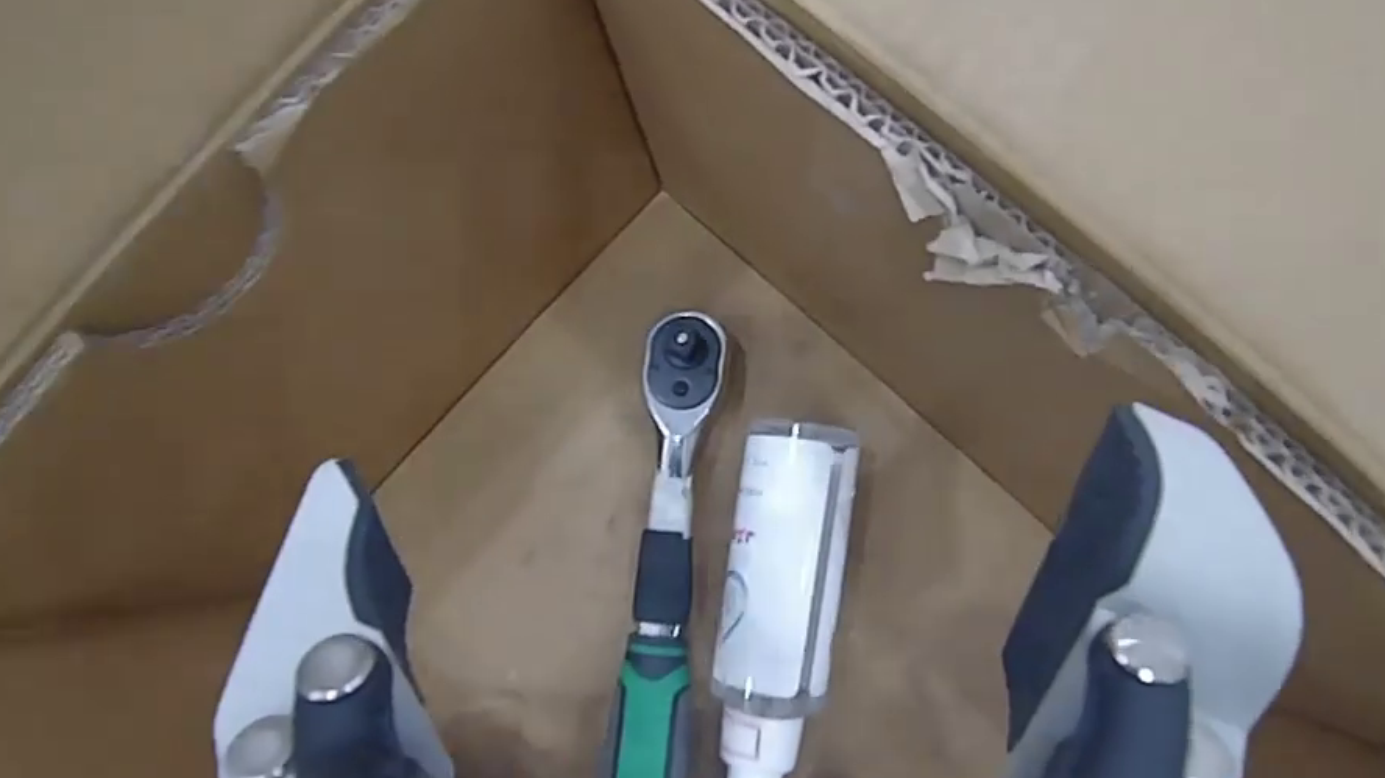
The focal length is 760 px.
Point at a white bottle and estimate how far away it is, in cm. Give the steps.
Pixel: (785, 566)
Opposite edges: (717, 624), (832, 640)
Span in the image = sqrt((832 - 717)^2 + (640 - 624)^2) = 116 px
Real span ≈ 3.8 cm
Depth = focal length * real span / span in the image = 760 * 3.8 / 116 = 24.9 cm
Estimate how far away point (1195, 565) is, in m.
0.08
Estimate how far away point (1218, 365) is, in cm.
13.5
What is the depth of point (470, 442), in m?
0.29
